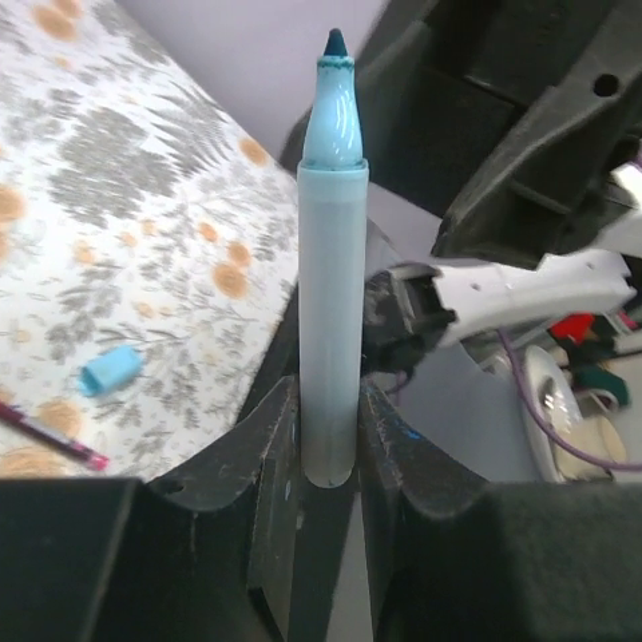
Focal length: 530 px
How wide does the hand have to open to take the light blue cap? Report lengths in inches. Leave out the unit.
=> 1.0
Guess how far the light blue cap is from the lens. Report lengths in inches. Leave out the unit.
=> 14.5
Next: overall length of the light blue cap. Report lengths in inches. Leave out the unit.
=> 1.8
